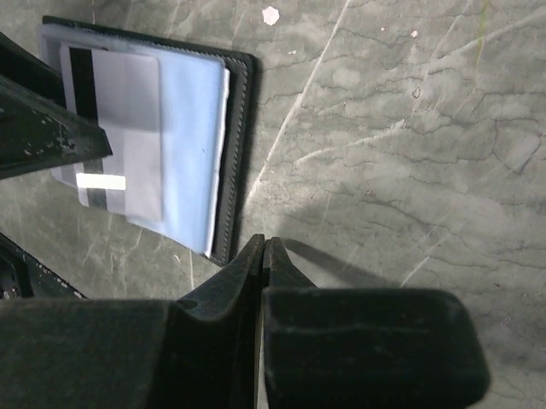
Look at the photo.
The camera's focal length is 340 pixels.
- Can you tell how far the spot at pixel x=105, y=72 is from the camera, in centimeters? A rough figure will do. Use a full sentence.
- Measured from the camera, the spot at pixel x=105, y=72 is 17 cm away.
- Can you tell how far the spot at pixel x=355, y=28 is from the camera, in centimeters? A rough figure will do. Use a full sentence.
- Measured from the camera, the spot at pixel x=355, y=28 is 12 cm away.
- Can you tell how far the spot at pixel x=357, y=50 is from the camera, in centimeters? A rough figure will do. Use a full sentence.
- Measured from the camera, the spot at pixel x=357, y=50 is 12 cm away.
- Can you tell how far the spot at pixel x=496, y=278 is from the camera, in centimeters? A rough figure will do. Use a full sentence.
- Measured from the camera, the spot at pixel x=496, y=278 is 11 cm away.
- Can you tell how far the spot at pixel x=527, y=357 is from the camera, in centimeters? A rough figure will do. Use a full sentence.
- Measured from the camera, the spot at pixel x=527, y=357 is 11 cm away.
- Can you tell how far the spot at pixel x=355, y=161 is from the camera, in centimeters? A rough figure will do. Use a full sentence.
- Measured from the camera, the spot at pixel x=355, y=161 is 13 cm away.
